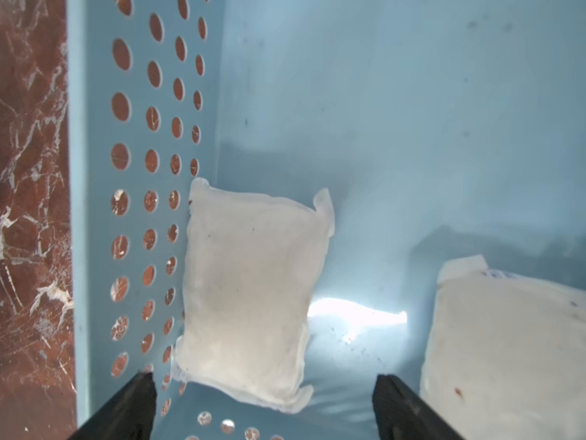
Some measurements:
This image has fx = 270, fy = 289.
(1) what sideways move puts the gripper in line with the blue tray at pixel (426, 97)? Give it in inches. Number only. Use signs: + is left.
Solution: -3.0
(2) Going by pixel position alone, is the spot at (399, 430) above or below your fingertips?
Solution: below
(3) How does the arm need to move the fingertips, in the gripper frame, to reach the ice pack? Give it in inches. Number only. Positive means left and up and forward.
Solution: 0.3, 0.3, 1.7
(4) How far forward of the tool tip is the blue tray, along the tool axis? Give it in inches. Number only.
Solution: 3.1
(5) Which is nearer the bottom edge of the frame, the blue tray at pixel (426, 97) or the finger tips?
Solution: the finger tips
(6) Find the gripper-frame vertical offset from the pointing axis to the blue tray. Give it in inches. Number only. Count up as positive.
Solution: 3.4
